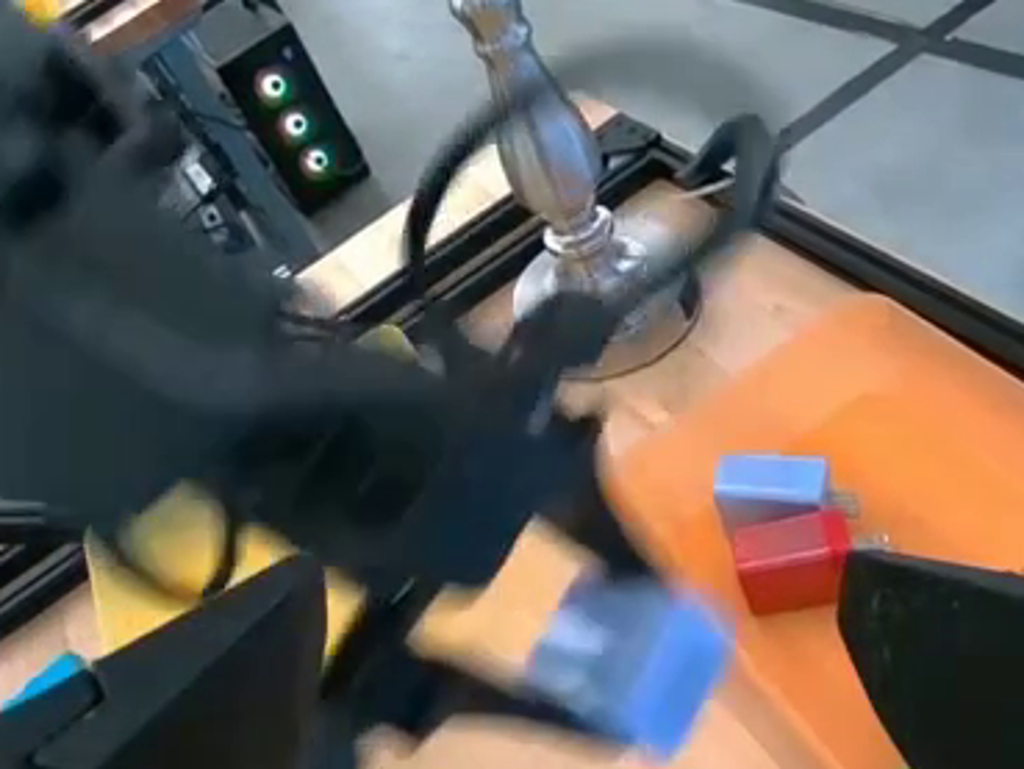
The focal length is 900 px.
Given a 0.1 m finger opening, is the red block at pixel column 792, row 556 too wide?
No.
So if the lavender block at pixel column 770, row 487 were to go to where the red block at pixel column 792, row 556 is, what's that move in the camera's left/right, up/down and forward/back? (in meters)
Right 0.003 m, then down 0.032 m, then back 0.027 m.
